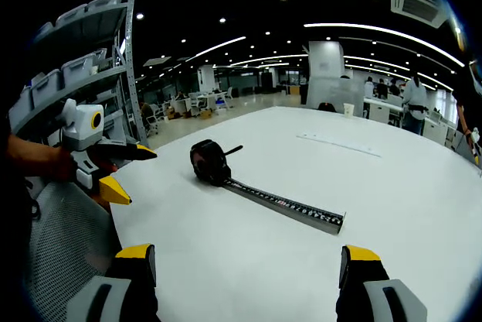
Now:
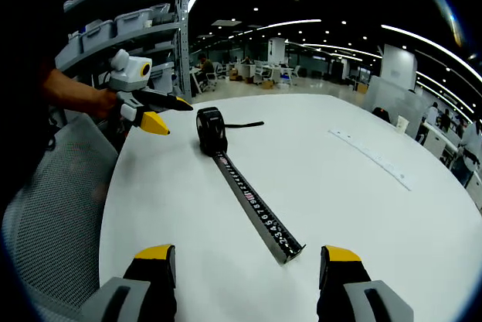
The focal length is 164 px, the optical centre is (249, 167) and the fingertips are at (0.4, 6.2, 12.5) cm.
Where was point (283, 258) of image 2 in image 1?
[335, 229]
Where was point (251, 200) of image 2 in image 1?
[286, 205]
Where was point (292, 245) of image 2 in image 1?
[336, 218]
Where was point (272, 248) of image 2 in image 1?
[321, 228]
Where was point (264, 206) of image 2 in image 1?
[298, 204]
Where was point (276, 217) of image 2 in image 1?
[313, 207]
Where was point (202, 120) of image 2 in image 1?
[202, 154]
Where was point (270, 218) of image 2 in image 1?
[309, 210]
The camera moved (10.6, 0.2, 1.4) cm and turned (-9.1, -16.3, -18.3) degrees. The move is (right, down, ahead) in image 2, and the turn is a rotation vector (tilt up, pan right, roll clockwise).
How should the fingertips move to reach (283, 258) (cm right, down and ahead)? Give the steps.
Match in image 1: (335, 229)
Lens distortion: too large to triangulate
Depth ~ 16.1 cm
Right of the camera ~ 3.9 cm
Down from the camera ~ 10.2 cm
Offset = (right, down, depth) - fingertips = (3.9, 10.2, 16.1) - (0.4, 6.2, 12.5) = (3.5, 4.0, 3.6) cm
Would closing now pinch that exact spot? no
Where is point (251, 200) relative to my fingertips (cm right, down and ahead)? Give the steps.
Match in image 1: (286, 205)
Lens distortion: small
Without the rotation = (286, 205) rotated by (9.1, 16.3, 18.3) degrees = (326, 199)
Disparity in x = 326 - 251 = 75 px
Pixels from centre = 326 - 249 = 77 px
Depth = (focal length * move right - pixels from centre * move ahead) / disparity = (164 * 10.6 - 77 * 1.4) / 75 = (1738.4 - 107.8) / 75 = 1630.6 / 75 = 21.7 cm
Right of the camera = (x - centre x) * depth / focal length = (251 - 249) * 21.7 / 164 = 0.3 cm
Down from the camera = (y - centre y) * depth / focal length = (200 - 167) * 21.7 / 164 = 4.4 cm
Offset = (right, down, depth) - fingertips = (0.3, 4.4, 21.7) - (0.4, 6.2, 12.5) = (-0.1, -1.8, 9.2) cm
Would closing now pinch that exact spot? no
